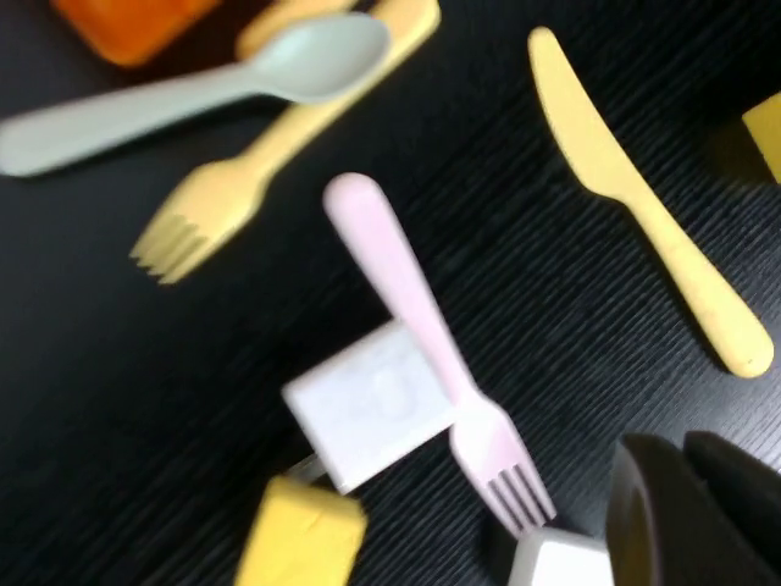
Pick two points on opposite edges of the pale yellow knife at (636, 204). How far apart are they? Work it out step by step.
True span ≈ 16.3 cm
Endpoints: (529, 56), (758, 374)
Span in the image = √((758 - 529)² + (374 - 56)²) = 392 px
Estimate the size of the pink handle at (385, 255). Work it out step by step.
True span ≈ 10.3 cm
Endpoints: (339, 177), (467, 395)
Span in the image = √((467 - 339)² + (395 - 177)²) = 253 px
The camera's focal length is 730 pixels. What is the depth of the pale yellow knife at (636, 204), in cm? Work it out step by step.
Distance = focal length × true span / span in the image = 730 × 16.3 / 392 = 30.4 cm
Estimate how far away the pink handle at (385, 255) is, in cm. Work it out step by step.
Distance = focal length × true span / span in the image = 730 × 10.3 / 253 = 29.7 cm
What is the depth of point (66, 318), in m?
0.28
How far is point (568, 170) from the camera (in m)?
0.31
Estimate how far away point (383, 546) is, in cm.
29.2
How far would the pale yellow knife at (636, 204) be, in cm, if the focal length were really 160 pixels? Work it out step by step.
Distance = focal length × true span / span in the image = 160 × 16.3 / 392 = 6.7 cm
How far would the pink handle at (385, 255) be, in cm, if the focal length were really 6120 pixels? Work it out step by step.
Distance = focal length × true span / span in the image = 6120 × 10.3 / 253 = 249.2 cm
